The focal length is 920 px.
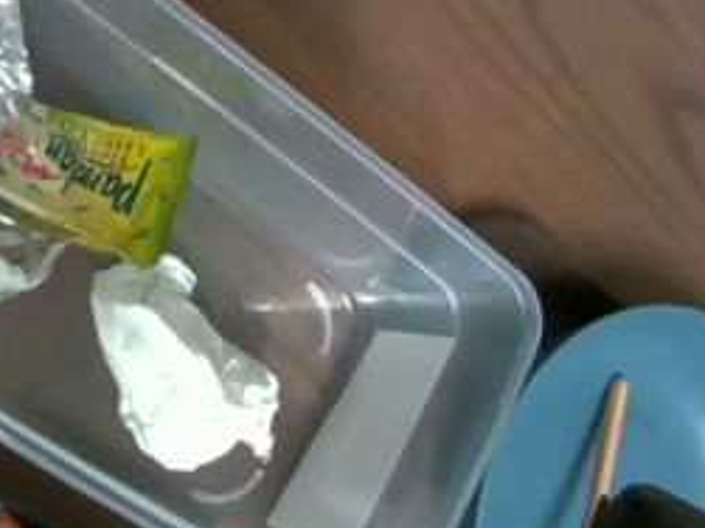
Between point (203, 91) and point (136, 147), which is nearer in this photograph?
point (203, 91)

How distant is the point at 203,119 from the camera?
12.49 inches

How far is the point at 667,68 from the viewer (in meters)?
0.51

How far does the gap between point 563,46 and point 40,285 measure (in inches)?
11.33

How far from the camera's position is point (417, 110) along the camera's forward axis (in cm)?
43.0

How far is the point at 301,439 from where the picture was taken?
38.8 cm

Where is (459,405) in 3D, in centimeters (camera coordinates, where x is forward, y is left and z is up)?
(33.3, -3.5, -4.9)

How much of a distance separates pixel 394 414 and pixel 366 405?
0.75 inches

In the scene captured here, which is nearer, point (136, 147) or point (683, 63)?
point (136, 147)

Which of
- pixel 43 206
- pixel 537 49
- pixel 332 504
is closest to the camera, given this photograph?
pixel 43 206

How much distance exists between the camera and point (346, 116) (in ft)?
1.34

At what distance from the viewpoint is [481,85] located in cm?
45.0

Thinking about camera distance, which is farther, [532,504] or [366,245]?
[532,504]

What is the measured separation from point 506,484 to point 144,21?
271mm

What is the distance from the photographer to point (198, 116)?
31.8 cm

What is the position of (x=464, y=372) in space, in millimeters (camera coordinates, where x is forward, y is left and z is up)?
(339, -37, -38)

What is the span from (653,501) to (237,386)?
249mm

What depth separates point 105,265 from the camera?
1.124ft

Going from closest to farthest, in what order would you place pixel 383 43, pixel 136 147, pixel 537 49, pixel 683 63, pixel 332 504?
pixel 136 147 → pixel 332 504 → pixel 383 43 → pixel 537 49 → pixel 683 63

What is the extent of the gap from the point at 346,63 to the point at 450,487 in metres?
0.19

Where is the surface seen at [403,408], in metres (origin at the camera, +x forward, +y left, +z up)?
(0.352, -0.017, -0.053)

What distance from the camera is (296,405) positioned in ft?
1.27

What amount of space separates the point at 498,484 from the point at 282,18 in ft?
0.75
